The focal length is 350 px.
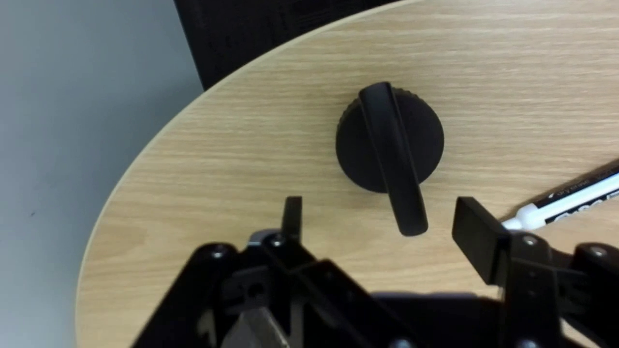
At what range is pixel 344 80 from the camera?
9.03 inches

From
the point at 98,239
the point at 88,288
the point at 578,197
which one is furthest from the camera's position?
the point at 88,288

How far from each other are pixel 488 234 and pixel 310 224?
16.0 centimetres

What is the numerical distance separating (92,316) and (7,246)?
0.370 ft

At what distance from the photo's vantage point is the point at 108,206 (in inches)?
11.14

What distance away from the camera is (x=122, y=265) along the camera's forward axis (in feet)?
1.006

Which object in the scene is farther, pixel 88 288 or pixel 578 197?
pixel 88 288

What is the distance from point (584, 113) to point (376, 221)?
151mm

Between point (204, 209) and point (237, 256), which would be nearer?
point (237, 256)

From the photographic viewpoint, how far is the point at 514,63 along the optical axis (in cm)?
21.7

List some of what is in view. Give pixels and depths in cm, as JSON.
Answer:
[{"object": "black lid", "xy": [394, 145], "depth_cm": 18.8}, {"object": "table", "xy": [208, 193], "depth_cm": 27.1}]

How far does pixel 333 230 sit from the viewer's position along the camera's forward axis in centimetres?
27.6

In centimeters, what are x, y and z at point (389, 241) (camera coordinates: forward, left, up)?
(27.6, -6.0, -5.2)

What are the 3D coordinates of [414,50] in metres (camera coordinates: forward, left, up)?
(0.219, -0.062, 0.077)

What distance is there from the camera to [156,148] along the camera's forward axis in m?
0.259

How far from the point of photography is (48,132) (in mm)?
416

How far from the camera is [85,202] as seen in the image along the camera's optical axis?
450mm
